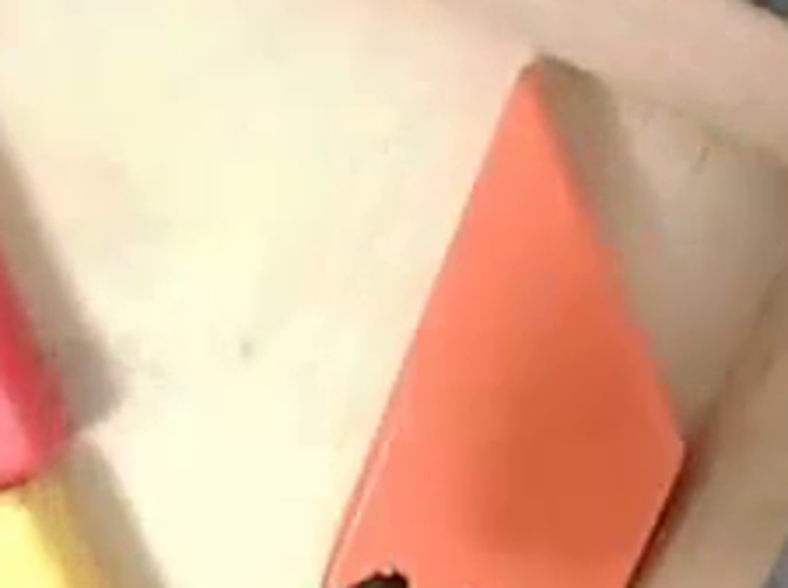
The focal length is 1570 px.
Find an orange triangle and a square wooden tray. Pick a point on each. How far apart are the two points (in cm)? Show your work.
Orange triangle: pixel (520, 470), depth ≈ 14.1 cm
Square wooden tray: pixel (215, 26), depth ≈ 13.5 cm
Difference in the image plane ≈ 4.6 cm
Depth difference = 14.1 − 13.5 = 0.6 cm
Straight-line distance = √(difference in the image plane² + depth difference²) = √(4.6² + 0.6²) = 4.6 cm
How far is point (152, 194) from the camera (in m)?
0.14
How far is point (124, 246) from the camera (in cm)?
14.0
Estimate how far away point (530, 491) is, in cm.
14.2
